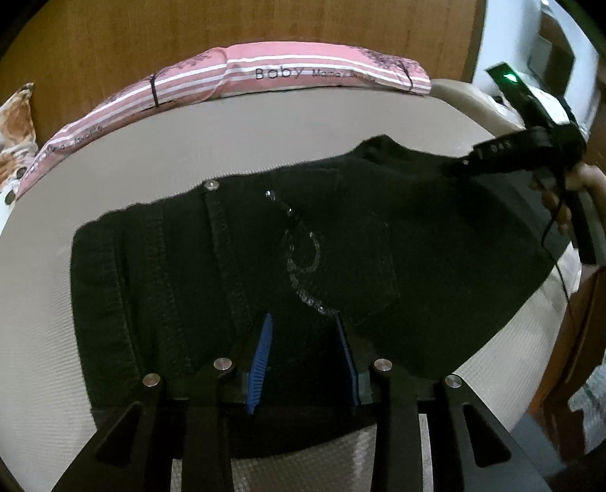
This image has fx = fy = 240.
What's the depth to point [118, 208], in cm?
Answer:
19.5 cm.
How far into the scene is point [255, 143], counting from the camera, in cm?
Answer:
26.7 cm.
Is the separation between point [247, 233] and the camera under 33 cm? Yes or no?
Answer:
Yes.
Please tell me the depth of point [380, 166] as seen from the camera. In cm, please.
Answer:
20.2 cm.
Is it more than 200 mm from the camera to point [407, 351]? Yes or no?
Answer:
No.
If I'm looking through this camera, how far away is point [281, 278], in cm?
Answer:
13.4 cm.
